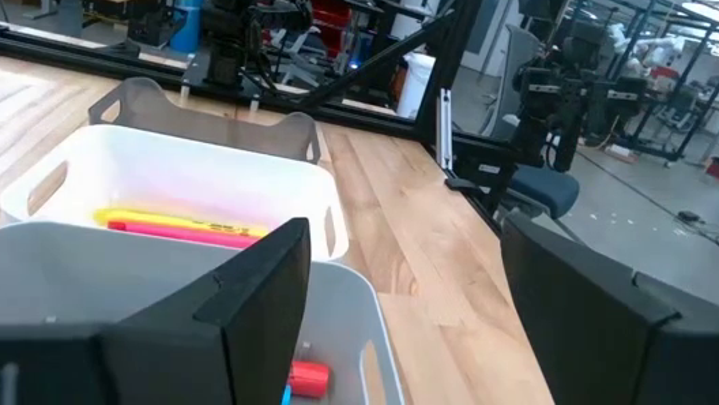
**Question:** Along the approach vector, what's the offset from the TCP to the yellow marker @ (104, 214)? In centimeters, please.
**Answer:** 22.2 cm.

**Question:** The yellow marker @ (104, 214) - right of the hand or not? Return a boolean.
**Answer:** false

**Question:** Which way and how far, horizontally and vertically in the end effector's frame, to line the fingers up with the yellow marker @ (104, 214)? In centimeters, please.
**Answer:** Left 22.6 cm, down 10.4 cm.

